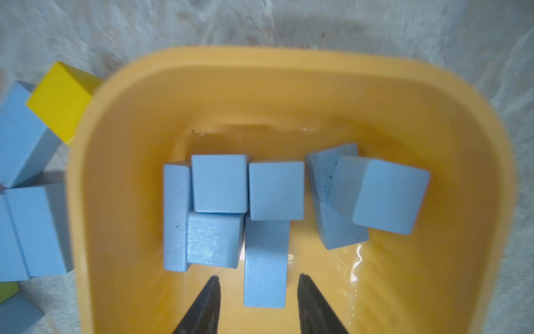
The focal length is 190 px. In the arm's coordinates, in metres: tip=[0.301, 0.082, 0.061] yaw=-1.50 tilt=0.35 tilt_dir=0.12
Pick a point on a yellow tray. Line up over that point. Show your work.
Yellow tray: at (289, 56)
Where the gripper would land: (261, 254)
Offset right in the picture ~ 0.009 m
Offset up in the picture ~ 0.091 m
Picture right, in the arm's axes = (cos(yaw), sin(yaw)) = (cos(-1.50), sin(-1.50)) = (0.071, -0.997)
Picture up, in the arm's axes = (-sin(yaw), cos(yaw)) = (0.997, 0.071)
Move = offset right * picture right + offset up * picture up = 0.009 * (0.071, -0.997) + 0.091 * (0.997, 0.071) = (0.091, -0.003) m
Goal = tip + move = (0.301, 0.082) + (0.091, -0.003) = (0.392, 0.079) m
Distance to move = sqrt(0.091**2 + (-0.003)**2) = 0.091 m
Lined up to begin with (within 0.02 m)? 0.091 >= 0.02, so no
